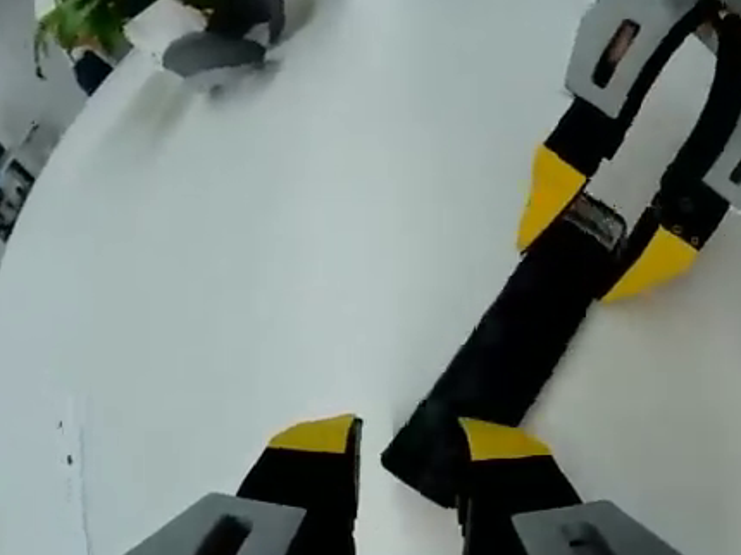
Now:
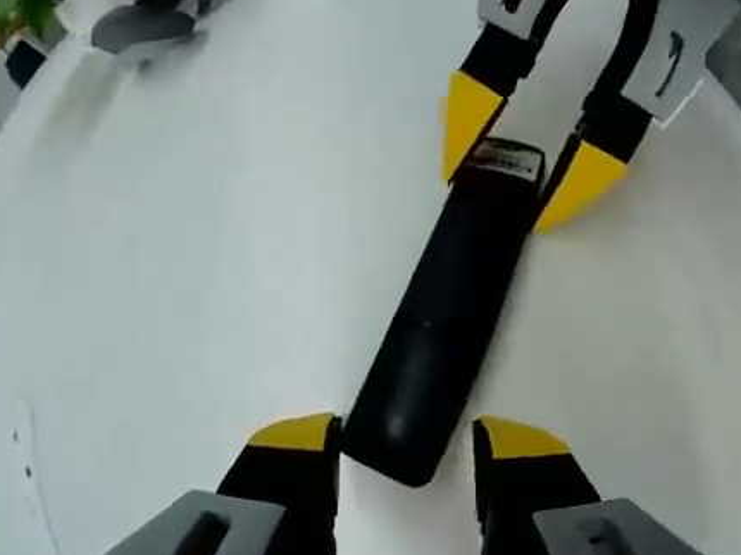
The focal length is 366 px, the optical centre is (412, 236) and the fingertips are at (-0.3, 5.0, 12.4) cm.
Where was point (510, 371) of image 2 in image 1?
[559, 418]
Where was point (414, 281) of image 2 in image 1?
[475, 335]
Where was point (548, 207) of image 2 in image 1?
[619, 284]
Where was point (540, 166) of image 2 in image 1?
[618, 235]
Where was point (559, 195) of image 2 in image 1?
[630, 275]
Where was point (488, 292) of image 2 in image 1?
[549, 350]
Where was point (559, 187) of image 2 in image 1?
[632, 266]
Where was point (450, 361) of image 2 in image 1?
[497, 402]
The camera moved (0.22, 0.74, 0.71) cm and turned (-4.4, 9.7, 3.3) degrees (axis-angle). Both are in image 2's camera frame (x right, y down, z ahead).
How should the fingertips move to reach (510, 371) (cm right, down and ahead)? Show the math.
Same point in image 1: (559, 418)
Lens distortion: too large to triangulate
Depth by eye ≈ 13.4 cm
Right of the camera ≈ 3.9 cm
Down from the camera ≈ 5.3 cm
Offset = (right, down, depth) - fingertips = (3.9, 5.3, 13.4) - (-0.3, 5.0, 12.4) = (4.2, 0.3, 1.0) cm
Between the fingers? maybe
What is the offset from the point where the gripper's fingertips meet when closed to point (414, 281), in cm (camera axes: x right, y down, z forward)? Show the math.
Same point in image 1: (475, 335)
Lens distortion: too large to triangulate
Depth by eye ≈ 14.3 cm
Right of the camera = (x - centre x) × depth / focal length = (414 - 412) × 14.3 / 366 = 0.1 cm
Down from the camera = (y - centre y) × depth / focal length = (281 - 236) × 14.3 / 366 = 1.8 cm
Offset = (right, down, depth) - fingertips = (0.1, 1.8, 14.3) - (-0.3, 5.0, 12.4) = (0.4, -3.2, 1.9) cm
Between the fingers? no
